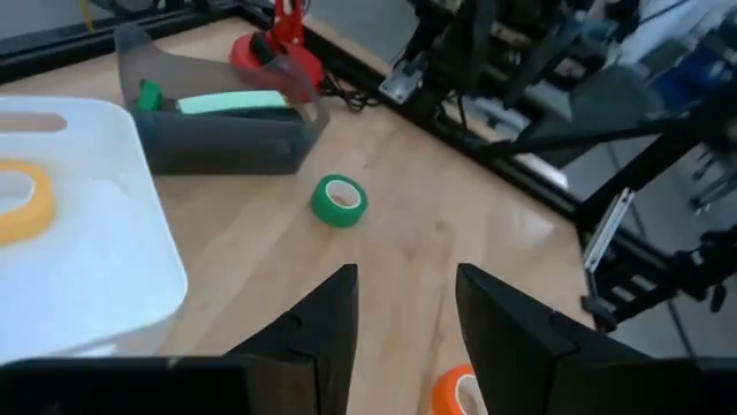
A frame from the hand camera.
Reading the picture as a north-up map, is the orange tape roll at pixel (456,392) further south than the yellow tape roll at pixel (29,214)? yes
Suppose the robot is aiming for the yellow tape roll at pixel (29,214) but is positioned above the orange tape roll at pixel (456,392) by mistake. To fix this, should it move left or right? left
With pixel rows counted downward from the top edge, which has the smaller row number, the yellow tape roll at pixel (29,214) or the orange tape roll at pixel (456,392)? the yellow tape roll
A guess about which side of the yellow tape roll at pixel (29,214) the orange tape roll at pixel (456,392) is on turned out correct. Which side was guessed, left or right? right
